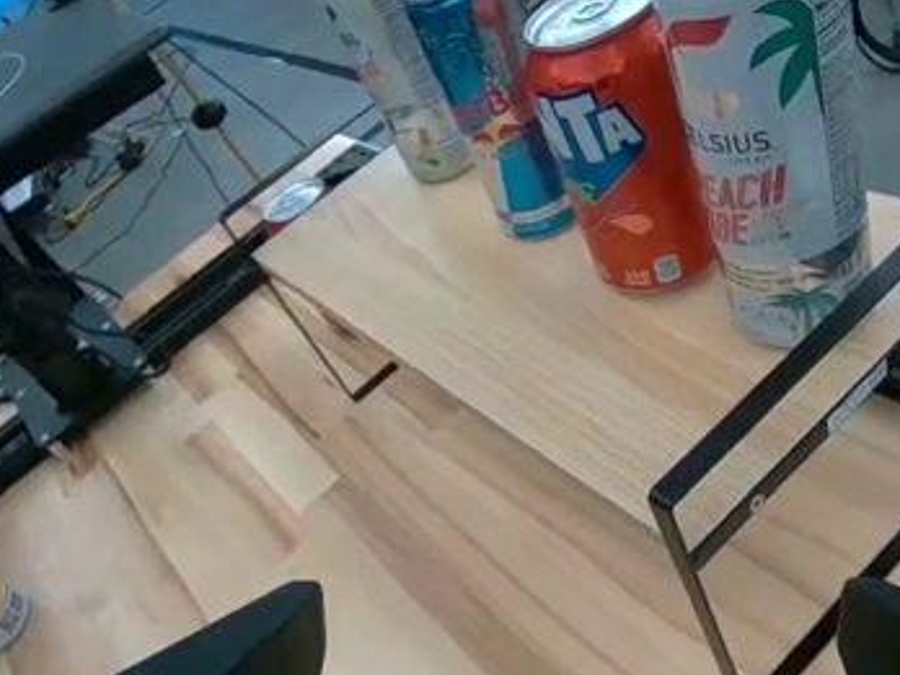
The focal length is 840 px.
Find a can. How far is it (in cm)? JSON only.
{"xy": [759, 45], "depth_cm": 24.3}
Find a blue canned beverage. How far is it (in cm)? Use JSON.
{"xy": [482, 86], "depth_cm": 38.9}
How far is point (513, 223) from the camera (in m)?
0.450
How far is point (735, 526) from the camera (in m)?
0.310
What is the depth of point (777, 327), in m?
0.329
